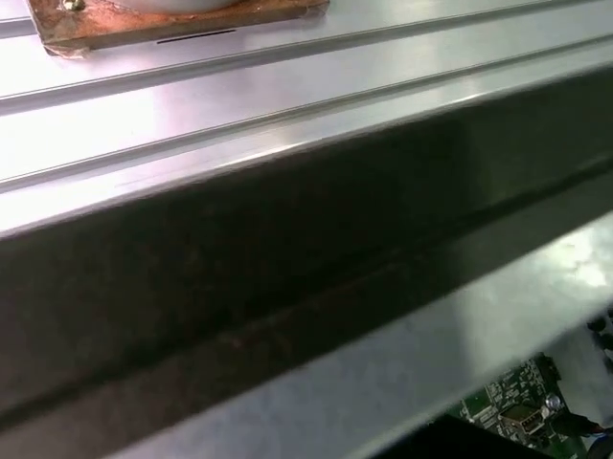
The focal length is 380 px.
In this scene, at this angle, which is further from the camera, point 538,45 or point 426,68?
point 538,45

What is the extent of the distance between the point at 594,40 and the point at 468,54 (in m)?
0.130

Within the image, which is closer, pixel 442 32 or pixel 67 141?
pixel 67 141

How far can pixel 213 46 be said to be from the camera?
20.7 cm

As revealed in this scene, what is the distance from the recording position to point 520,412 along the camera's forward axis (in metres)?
0.187

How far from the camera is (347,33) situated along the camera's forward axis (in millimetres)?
233

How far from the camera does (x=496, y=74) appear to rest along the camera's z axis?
26.2cm

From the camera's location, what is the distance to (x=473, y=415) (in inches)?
7.34

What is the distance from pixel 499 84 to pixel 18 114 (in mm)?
285

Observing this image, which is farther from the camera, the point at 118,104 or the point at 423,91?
the point at 423,91

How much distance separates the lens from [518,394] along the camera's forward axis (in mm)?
196

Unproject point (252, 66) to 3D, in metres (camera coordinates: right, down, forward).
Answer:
(-0.029, -0.093, 0.211)

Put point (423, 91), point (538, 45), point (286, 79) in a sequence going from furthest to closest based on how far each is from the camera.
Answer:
point (538, 45) → point (423, 91) → point (286, 79)

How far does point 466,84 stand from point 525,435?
0.693 ft

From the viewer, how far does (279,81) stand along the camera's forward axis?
213 mm

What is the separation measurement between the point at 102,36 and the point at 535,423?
282 mm

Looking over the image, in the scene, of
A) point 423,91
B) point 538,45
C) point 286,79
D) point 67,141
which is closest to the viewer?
point 67,141

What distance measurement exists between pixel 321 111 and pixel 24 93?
0.481 feet

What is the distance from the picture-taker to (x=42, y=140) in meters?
0.173

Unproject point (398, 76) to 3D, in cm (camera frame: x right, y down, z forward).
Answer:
(5.9, -9.8, 23.6)

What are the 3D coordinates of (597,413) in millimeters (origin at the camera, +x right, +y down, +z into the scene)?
(173, 107, 223)

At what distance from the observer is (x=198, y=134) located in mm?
194

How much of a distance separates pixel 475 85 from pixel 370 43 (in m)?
0.079
